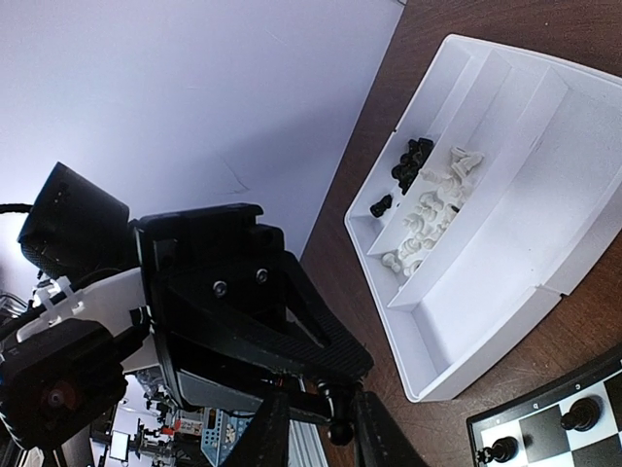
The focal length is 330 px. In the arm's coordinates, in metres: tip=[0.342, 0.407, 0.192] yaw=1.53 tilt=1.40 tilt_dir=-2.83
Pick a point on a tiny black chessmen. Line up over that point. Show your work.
Tiny black chessmen: pixel (383, 204)
Where the gripper would land: (335, 409)
Error right in the picture ≈ -0.117 m (measured in the arm's xy plane; from this camera angle, the point appears right of the landing spot)
Error up in the picture ≈ 0.289 m
Picture right, in the arm's axes = (cos(yaw), sin(yaw)) = (cos(1.53), sin(1.53)) = (0.041, 0.999)
Picture up, in the arm's axes = (-sin(yaw), cos(yaw)) = (-0.999, 0.041)
Move = error right * picture right + error up * picture up = -0.117 * (0.041, 0.999) + 0.289 * (-0.999, 0.041) = (-0.294, -0.105) m
New position = tip + move = (0.342, 0.407) + (-0.294, -0.105) = (0.048, 0.302) m
Distance to move = sqrt((-0.294)^2 + (-0.105)^2) = 0.312 m
Already lined up (within 0.02 m)? 0.312 >= 0.02, so no
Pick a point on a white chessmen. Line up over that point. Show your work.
White chessmen: pixel (390, 262)
Where the gripper would land: (335, 409)
Error right in the picture ≈ -0.126 m (measured in the arm's xy plane; from this camera angle, the point appears right of the landing spot)
Error up in the picture ≈ 0.202 m
Picture right, in the arm's axes = (cos(yaw), sin(yaw)) = (cos(1.53), sin(1.53)) = (0.041, 0.999)
Picture up, in the arm's axes = (-sin(yaw), cos(yaw)) = (-0.999, 0.041)
Move = error right * picture right + error up * picture up = -0.126 * (0.041, 0.999) + 0.202 * (-0.999, 0.041) = (-0.207, -0.118) m
New position = tip + move = (0.342, 0.407) + (-0.207, -0.118) = (0.135, 0.289) m
Distance to move = sqrt((-0.207)^2 + (-0.118)^2) = 0.238 m
Already lined up (within 0.02 m)? 0.238 >= 0.02, so no
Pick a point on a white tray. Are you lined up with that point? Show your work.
White tray: pixel (540, 214)
Where the gripper would land: (335, 409)
Error right in the picture ≈ 0.040 m
Error up in the picture ≈ 0.128 m
Picture right, in the arm's axes = (cos(yaw), sin(yaw)) = (cos(1.53), sin(1.53)) = (0.041, 0.999)
Picture up, in the arm's axes = (-sin(yaw), cos(yaw)) = (-0.999, 0.041)
Move = error right * picture right + error up * picture up = 0.040 * (0.041, 0.999) + 0.128 * (-0.999, 0.041) = (-0.126, 0.045) m
New position = tip + move = (0.342, 0.407) + (-0.126, 0.045) = (0.216, 0.452) m
Distance to move = sqrt((-0.126)^2 + 0.045^2) = 0.134 m
Lined up (within 0.02 m)? 0.134 >= 0.02, so no
